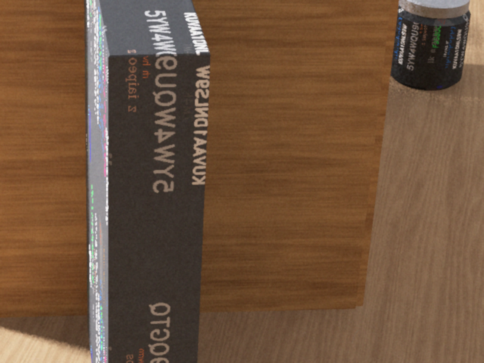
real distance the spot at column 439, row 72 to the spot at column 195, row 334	66.0 centimeters
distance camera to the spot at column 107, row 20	70.3 centimeters
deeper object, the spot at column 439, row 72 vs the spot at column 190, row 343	The spot at column 439, row 72
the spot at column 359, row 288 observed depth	102.3 centimeters
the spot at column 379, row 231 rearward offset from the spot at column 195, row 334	36.3 centimeters
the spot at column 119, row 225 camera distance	71.8 centimeters
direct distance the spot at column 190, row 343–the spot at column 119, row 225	9.3 centimeters
